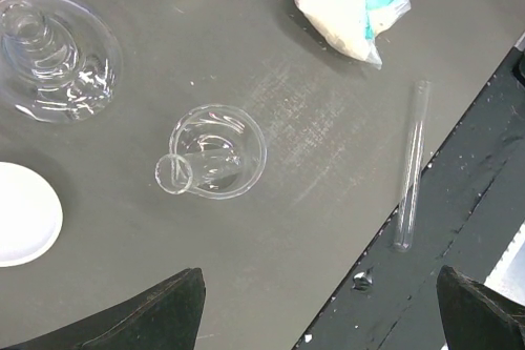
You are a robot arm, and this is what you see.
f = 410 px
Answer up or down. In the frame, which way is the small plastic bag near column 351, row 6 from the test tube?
up
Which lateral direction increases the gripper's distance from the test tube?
left
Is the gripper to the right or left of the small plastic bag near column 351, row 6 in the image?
left
